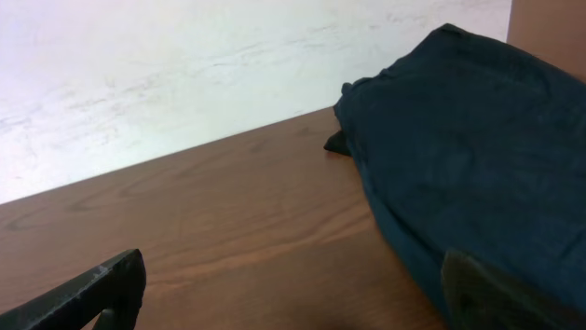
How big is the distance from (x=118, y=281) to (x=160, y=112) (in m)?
0.55

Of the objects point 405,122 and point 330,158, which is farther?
point 330,158

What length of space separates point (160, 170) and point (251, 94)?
0.734 feet

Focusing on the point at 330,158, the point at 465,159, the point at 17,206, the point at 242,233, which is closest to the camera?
the point at 465,159

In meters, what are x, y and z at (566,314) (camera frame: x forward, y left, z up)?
(0.062, -0.056, -0.031)

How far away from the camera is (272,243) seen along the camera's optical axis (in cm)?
34.2

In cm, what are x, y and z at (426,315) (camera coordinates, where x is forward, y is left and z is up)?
(23.7, -10.5, -11.8)

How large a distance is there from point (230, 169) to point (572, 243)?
427 millimetres

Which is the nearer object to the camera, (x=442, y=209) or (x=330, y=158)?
(x=442, y=209)

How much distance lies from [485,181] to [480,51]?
221 mm

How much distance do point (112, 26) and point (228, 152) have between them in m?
0.28

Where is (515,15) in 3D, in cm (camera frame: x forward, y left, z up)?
(59.2, -44.0, 29.6)

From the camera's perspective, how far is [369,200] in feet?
1.15

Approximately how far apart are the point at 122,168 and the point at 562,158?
695mm

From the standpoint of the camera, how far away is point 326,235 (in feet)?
1.09

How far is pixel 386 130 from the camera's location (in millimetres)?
399

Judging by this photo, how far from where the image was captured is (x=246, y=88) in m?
0.58

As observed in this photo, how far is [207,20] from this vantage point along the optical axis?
51.3 cm

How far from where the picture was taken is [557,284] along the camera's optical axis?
22.0 cm

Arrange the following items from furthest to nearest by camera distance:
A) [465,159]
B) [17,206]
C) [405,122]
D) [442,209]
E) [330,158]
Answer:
1. [17,206]
2. [330,158]
3. [405,122]
4. [465,159]
5. [442,209]

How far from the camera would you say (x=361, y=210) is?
13.91 inches

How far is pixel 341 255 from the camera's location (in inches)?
12.00
